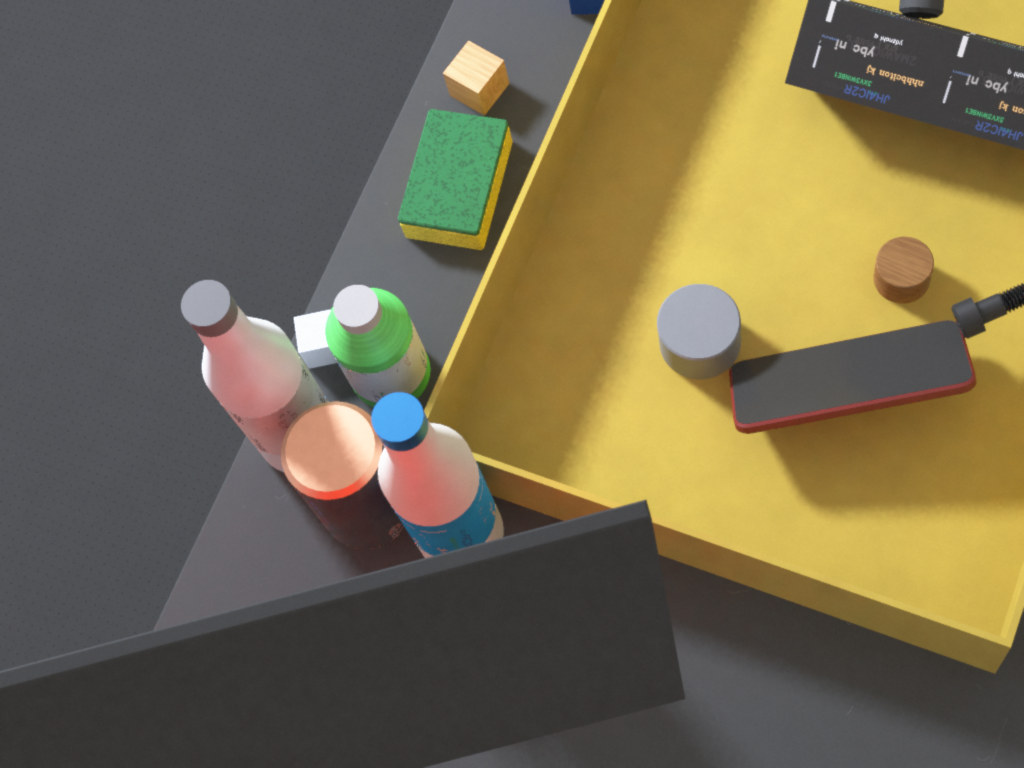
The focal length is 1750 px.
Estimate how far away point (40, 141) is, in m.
2.37
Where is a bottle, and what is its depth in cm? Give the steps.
Location: (432, 479)
Edges: (384, 494), (471, 454)
Size in the image = sqrt((471 - 384)**2 + (494 - 454)**2) = 96 px
True size ~ 5.8 cm
Depth = focal length * true size / size in the image = 1750 * 5.8 / 96 = 105.7 cm
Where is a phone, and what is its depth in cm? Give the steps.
Location: (850, 377)
Edges: (732, 400), (969, 354)
Size in the image = sqrt((969 - 732)**2 + (400 - 354)**2) = 241 px
True size ~ 15.8 cm
Depth = focal length * true size / size in the image = 1750 * 15.8 / 241 = 114.7 cm
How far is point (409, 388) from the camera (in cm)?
122.7
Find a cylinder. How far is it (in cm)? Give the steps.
Location: (903, 270)
Edges: (898, 302), (908, 237)
Size in the image = sqrt((908 - 898)**2 + (302 - 237)**2) = 66 px
True size ~ 4.5 cm
Depth = focal length * true size / size in the image = 1750 * 4.5 / 66 = 119.3 cm
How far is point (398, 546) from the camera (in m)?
1.21
